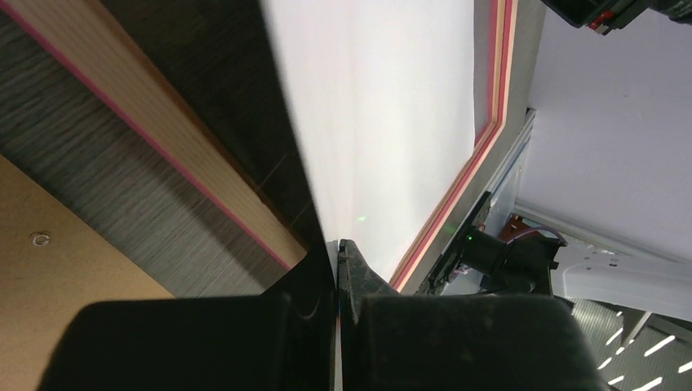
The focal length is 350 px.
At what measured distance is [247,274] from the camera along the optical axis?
0.21 metres

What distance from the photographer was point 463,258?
57.4cm

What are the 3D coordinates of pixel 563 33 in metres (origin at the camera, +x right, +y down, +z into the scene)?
(0.340, -0.254, 0.545)

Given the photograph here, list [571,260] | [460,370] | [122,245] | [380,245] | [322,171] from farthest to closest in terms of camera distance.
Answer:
[571,260]
[380,245]
[322,171]
[122,245]
[460,370]

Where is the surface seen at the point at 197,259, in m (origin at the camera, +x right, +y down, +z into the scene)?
(-0.076, 0.032, 0.179)

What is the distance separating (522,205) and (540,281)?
441 mm

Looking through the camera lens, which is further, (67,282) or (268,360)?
(67,282)

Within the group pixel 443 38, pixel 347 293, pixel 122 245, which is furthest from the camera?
pixel 443 38

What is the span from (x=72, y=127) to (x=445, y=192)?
0.37 metres

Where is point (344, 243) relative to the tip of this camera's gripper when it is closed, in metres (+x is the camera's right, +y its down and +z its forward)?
(0.003, -0.002, -0.023)

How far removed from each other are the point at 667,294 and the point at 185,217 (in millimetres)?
514

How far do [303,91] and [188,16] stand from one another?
6.9 centimetres

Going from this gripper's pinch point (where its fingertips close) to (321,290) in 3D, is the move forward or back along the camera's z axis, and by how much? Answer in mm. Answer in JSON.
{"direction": "back", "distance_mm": 66}

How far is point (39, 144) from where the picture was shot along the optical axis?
0.366 feet

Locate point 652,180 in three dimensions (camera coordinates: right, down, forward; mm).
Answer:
(563, -29, 641)

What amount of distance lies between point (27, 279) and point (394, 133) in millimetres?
231

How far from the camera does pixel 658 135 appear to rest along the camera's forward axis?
0.58m

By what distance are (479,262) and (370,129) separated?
0.39 meters

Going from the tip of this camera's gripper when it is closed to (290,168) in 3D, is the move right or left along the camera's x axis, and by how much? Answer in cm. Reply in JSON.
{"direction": "left", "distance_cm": 2.9}

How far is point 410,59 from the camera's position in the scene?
0.26 meters

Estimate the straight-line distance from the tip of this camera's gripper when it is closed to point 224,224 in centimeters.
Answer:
7.0

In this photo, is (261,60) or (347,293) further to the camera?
(261,60)

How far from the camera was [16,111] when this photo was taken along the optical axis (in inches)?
4.12

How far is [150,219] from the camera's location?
15.1cm

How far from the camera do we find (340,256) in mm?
111

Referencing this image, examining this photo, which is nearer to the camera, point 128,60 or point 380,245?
point 128,60

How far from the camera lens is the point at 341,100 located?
0.21 m
